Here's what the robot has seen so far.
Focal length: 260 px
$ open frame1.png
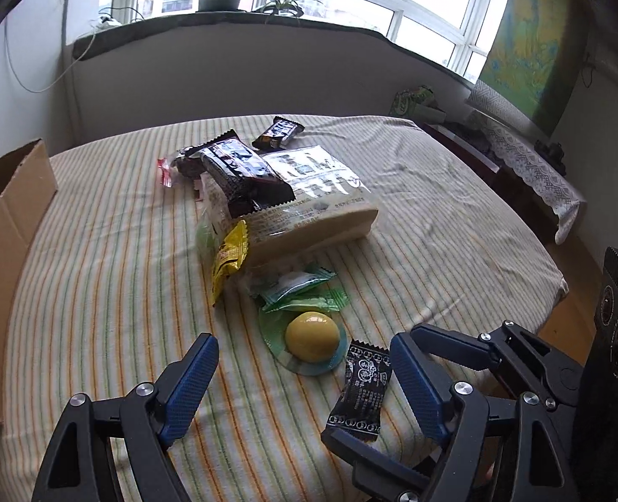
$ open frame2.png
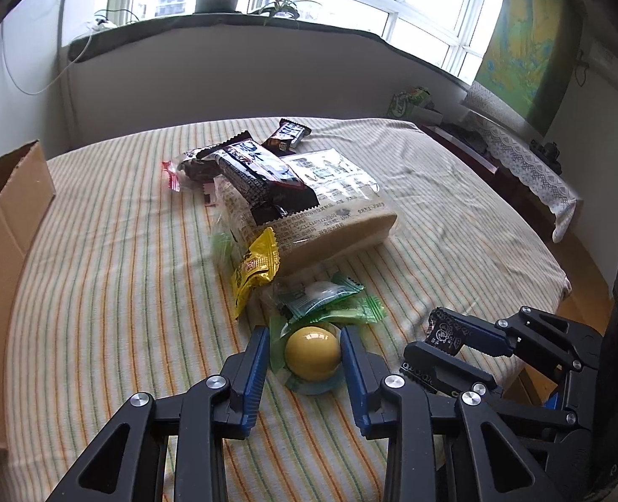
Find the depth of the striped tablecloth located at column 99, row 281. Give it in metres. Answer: 0.124
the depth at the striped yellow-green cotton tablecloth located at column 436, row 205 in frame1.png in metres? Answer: 0.267
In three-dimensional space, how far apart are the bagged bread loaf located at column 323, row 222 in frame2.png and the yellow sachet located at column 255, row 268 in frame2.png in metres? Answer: 0.054
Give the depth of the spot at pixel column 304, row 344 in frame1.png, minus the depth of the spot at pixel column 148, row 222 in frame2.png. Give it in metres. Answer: -0.044
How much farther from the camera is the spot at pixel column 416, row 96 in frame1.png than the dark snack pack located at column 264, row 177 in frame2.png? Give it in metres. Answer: 0.639
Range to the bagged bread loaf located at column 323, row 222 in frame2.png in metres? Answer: 0.150
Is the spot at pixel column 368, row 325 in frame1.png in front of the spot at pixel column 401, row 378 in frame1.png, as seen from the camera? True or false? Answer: False
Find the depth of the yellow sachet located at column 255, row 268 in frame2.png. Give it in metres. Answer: 0.113
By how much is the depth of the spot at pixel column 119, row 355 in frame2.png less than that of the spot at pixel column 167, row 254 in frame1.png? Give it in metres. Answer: 0.055
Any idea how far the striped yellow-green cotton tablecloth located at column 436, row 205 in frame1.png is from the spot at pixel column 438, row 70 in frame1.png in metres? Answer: 0.925
